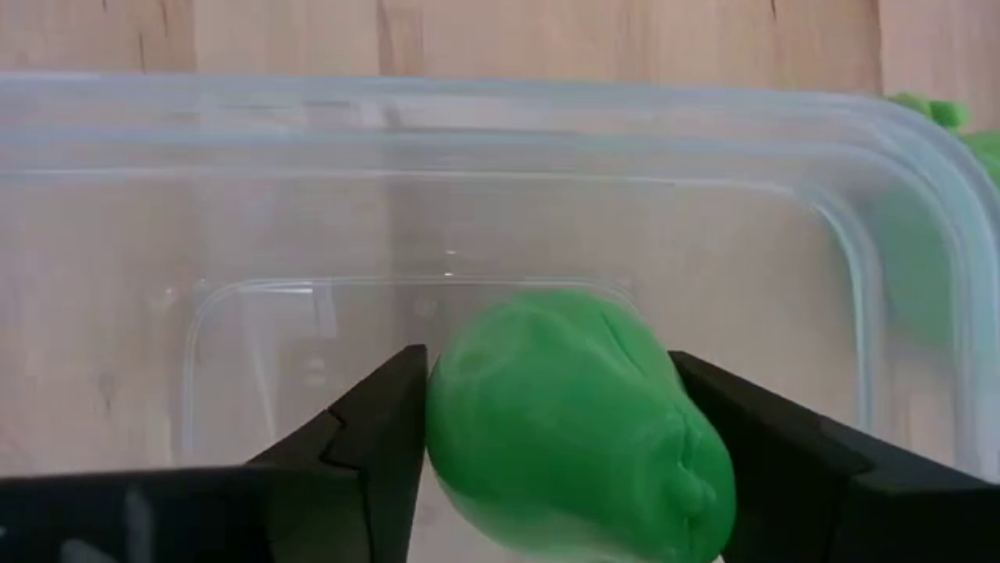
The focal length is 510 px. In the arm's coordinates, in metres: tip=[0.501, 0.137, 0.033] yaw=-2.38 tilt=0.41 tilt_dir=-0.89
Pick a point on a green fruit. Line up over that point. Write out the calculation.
Green fruit: pixel (571, 423)
Going straight down, the gripper lands at: (545, 370)
Error right in the image ≈ 0.000 m
Error up in the image ≈ -0.004 m
Image right, in the arm's axes = (cos(yaw), sin(yaw)) = (cos(-2.38), sin(-2.38)) = (-0.724, -0.690)
Image up, in the arm's axes = (-sin(yaw), cos(yaw)) = (0.690, -0.724)
Move = error right × image right + error up × image up = 0.000 × (-0.724, -0.690) + (-0.004) × (0.690, -0.724) = (-0.003, 0.003) m
Goal = tip + move = (0.501, 0.137) + (-0.003, 0.003) = (0.498, 0.140) m
Length of the move = √((-0.003)² + 0.003²) = 0.004 m
Lined up to begin with (within 0.02 m)? 0.004 < 0.02, so yes
